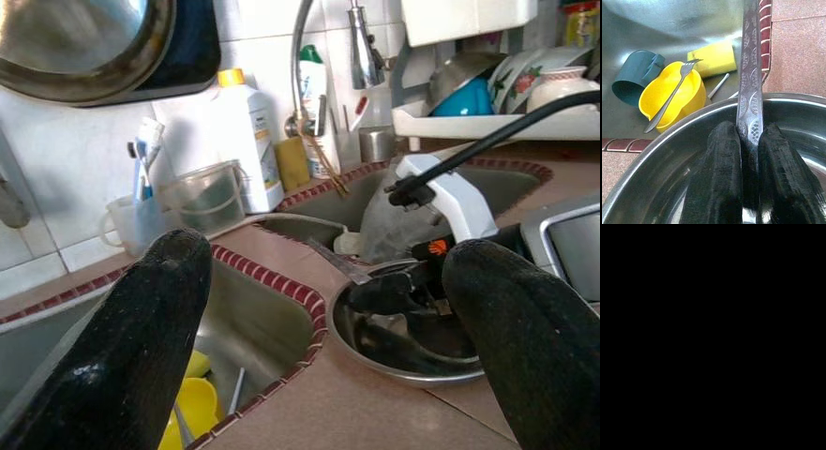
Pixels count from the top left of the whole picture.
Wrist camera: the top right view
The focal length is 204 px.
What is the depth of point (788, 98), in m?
0.112
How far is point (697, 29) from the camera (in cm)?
41.6
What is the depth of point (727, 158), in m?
0.067
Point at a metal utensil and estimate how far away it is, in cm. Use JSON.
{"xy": [750, 76], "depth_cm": 10.8}
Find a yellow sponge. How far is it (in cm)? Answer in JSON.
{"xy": [713, 56], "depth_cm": 39.9}
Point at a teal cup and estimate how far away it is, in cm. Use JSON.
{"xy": [633, 76], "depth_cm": 35.0}
